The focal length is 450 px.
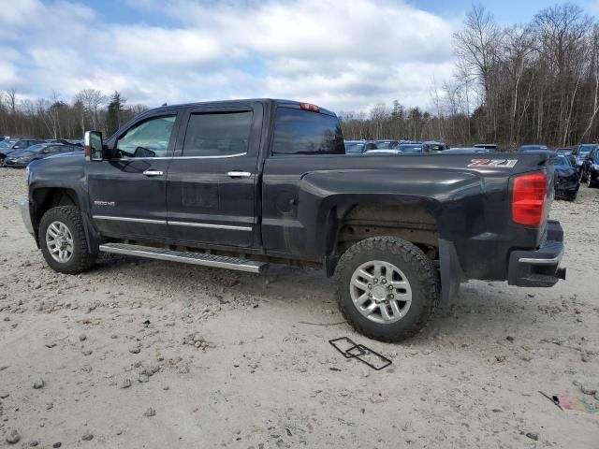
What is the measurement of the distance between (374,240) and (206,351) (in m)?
1.62

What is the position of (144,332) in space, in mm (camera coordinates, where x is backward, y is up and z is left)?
(-3959, -941, 1348)

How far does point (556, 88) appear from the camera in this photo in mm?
44344

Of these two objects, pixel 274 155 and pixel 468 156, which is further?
pixel 274 155

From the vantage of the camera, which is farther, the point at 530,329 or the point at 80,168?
the point at 80,168

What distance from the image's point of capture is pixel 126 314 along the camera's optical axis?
4.37 meters

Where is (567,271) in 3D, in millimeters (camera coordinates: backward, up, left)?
(-5902, -613, -3479)

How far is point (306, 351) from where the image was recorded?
3643mm

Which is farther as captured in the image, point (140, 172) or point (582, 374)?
point (140, 172)

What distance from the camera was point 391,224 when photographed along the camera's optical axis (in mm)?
3906

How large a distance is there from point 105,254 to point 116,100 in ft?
247

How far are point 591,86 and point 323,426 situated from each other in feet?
169

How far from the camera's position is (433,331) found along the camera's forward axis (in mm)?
4035

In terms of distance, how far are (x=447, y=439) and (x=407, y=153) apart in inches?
85.3

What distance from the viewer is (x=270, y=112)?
170 inches

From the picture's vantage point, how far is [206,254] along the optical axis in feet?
15.4

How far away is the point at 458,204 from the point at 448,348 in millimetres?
1224

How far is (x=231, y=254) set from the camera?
4.64 metres

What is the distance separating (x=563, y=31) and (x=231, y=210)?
53872mm

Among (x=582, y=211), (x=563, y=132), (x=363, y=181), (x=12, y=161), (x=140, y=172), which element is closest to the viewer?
(x=363, y=181)

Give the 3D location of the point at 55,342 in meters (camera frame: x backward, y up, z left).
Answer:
(-3.73, -0.97, 2.00)

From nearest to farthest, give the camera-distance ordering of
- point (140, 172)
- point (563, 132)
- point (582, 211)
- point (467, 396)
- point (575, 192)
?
point (467, 396) → point (140, 172) → point (582, 211) → point (575, 192) → point (563, 132)

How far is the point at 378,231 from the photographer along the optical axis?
4094 millimetres
